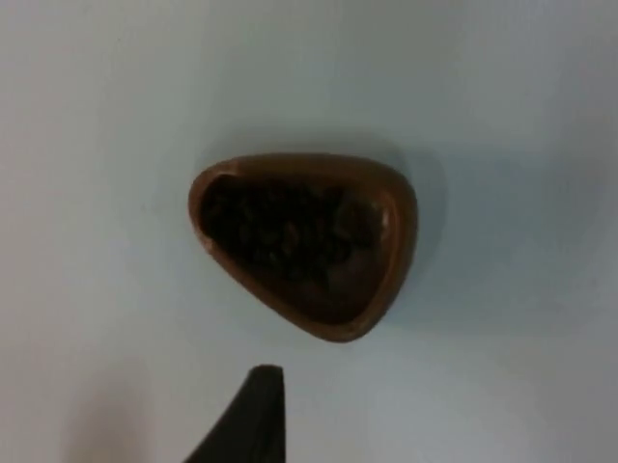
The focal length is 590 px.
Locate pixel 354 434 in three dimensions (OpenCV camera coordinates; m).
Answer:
(0.021, 0.083, 0.263)

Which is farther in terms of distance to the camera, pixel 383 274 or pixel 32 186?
pixel 32 186

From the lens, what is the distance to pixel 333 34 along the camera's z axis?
25.2 cm

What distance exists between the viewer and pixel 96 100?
26.8 cm

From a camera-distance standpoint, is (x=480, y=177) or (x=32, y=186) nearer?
(x=480, y=177)

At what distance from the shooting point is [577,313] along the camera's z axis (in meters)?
0.245

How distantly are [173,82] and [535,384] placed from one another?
204 mm

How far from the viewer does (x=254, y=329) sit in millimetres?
266

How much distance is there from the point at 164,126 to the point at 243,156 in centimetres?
4.6

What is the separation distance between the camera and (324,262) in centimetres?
24.3

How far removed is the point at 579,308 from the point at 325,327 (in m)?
0.106

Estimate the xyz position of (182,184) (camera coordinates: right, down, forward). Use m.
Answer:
(-0.056, -0.029, 0.265)

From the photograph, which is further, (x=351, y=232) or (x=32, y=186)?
(x=32, y=186)

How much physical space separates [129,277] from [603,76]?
21.9cm

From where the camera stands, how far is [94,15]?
0.872 ft

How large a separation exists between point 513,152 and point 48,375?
9.18 inches

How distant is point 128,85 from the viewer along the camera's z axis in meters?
0.266

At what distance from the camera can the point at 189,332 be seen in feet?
0.886

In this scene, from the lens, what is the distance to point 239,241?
246mm

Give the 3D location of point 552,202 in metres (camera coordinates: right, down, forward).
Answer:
(0.101, -0.019, 0.244)

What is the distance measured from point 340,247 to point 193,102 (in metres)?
0.093
